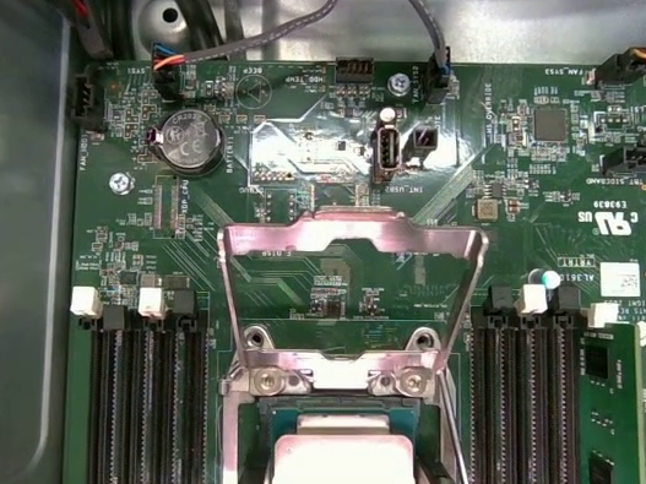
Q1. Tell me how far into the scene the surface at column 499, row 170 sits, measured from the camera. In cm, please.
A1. 16.8 cm

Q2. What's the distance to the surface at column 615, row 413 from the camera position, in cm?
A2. 13.5 cm

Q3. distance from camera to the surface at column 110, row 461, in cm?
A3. 15.1 cm

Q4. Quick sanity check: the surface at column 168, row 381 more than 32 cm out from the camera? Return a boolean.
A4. False

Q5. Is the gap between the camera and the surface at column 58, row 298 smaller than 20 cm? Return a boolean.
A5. True

